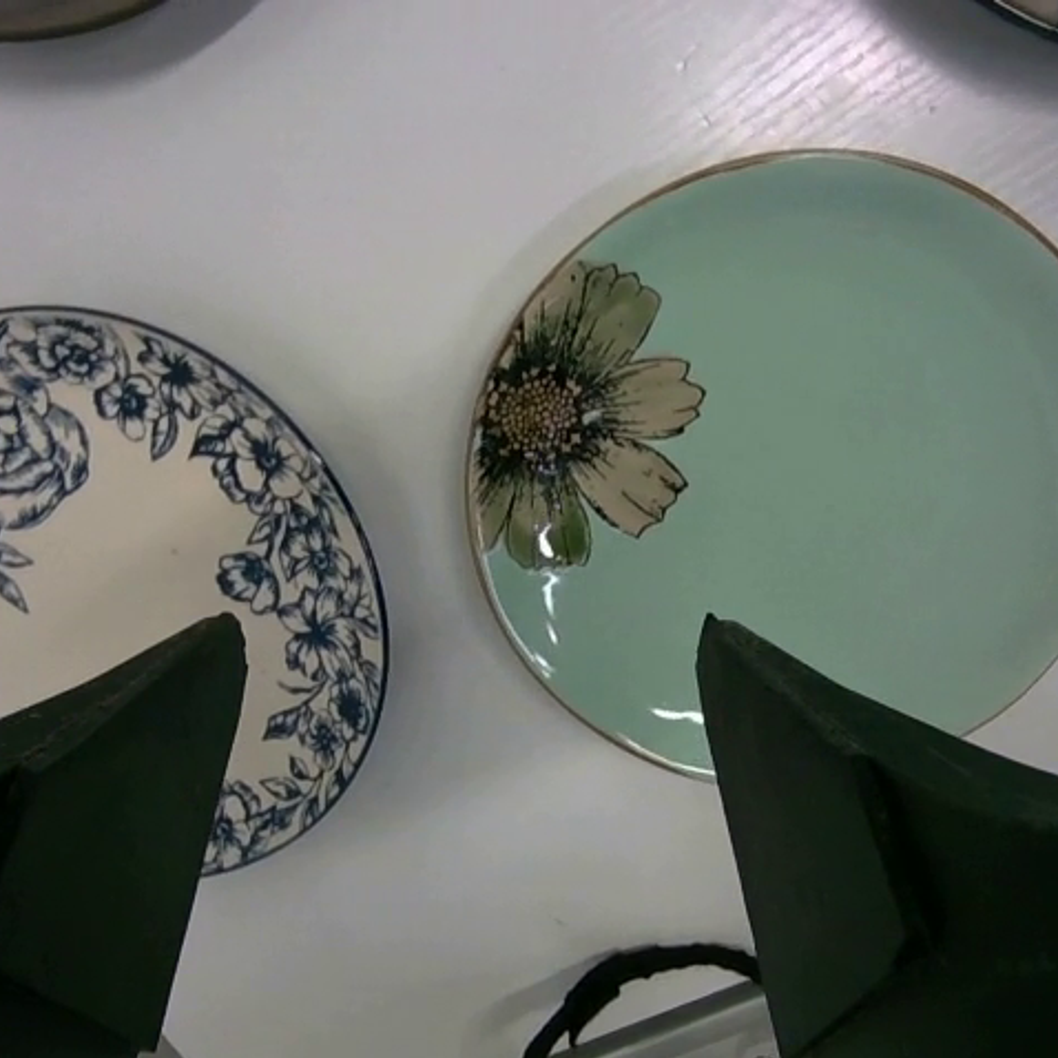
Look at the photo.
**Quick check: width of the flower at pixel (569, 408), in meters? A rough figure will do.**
0.06 m

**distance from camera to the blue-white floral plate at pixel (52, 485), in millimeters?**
309 mm

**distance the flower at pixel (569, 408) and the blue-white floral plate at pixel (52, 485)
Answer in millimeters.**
187 mm

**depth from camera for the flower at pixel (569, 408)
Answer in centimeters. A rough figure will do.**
28 cm

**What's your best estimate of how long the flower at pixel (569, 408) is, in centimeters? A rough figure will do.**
10 cm

